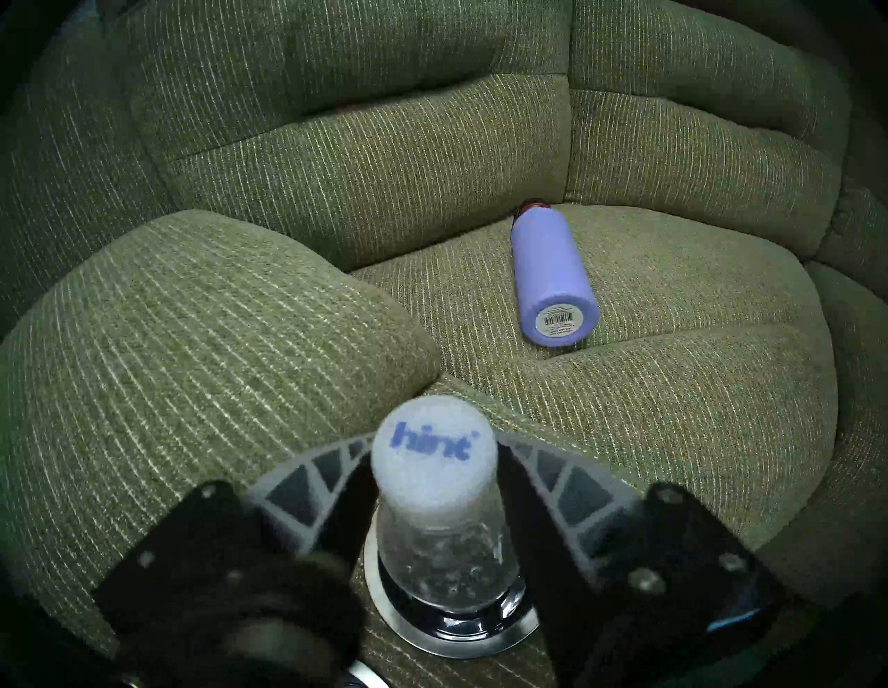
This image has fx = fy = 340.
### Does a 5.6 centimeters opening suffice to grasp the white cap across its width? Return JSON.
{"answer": true}

